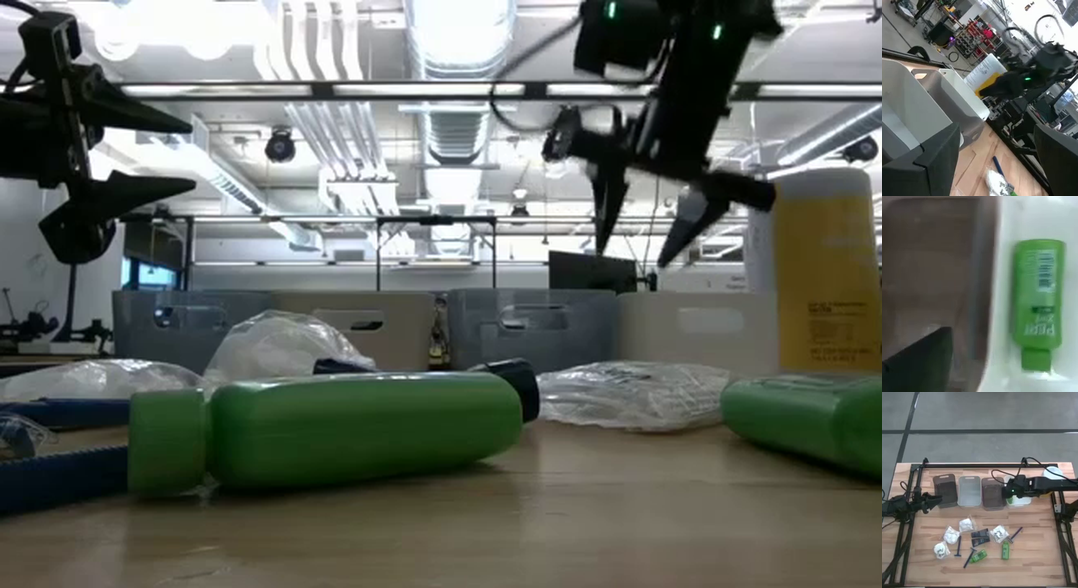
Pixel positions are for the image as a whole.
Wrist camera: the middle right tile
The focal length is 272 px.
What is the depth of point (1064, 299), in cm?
22.5
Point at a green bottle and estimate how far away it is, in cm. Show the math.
Pixel: (1038, 302)
Edge pixels: (1034, 372), (1038, 239)
Apparent size = √((1038 − 1034)² + (372 − 239)²) = 133 px
Real size ≈ 10.2 cm
Depth = focal length × real size / apparent size = 272 × 10.2 / 133 = 20.9 cm
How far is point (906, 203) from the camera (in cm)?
26.1
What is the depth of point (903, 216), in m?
0.26
